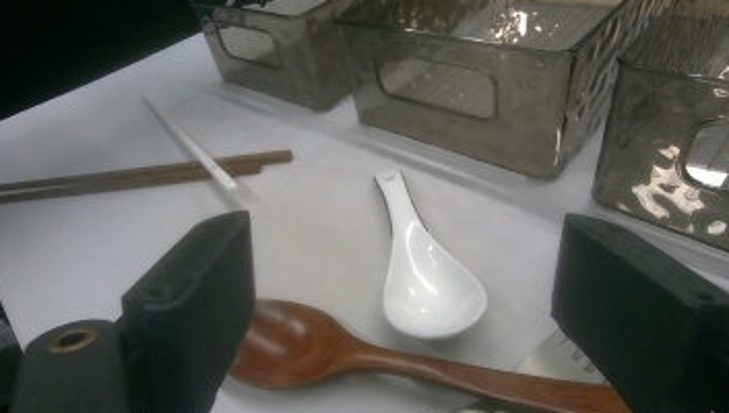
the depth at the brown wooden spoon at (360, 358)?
17.4 cm
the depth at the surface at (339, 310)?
21.1 cm
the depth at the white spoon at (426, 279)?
20.0 cm
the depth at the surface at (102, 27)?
82.2 cm
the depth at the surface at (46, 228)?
30.4 cm
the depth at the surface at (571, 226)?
9.3 cm
